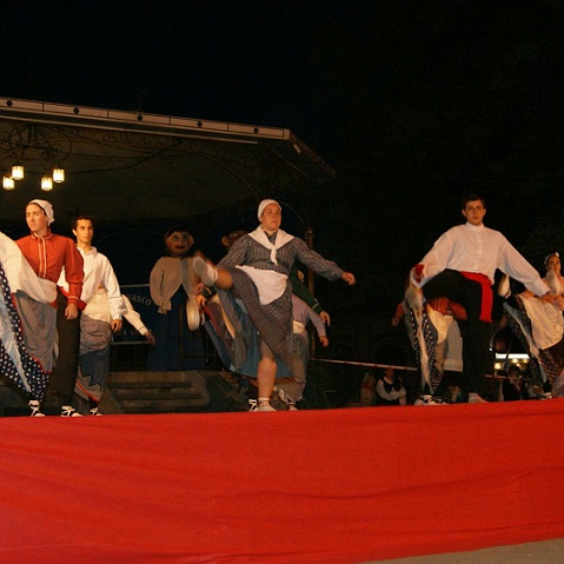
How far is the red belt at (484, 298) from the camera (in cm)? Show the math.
Edges: (471, 272), (490, 322)
True span ≈ 36.2 cm
Apparent span = √((490 - 471)² + (322 - 272)²) = 53 px
Focal length ≈ 1040 px
Distance = focal length × true span / apparent span = 1040 × 36.2 / 53 = 710.3 cm
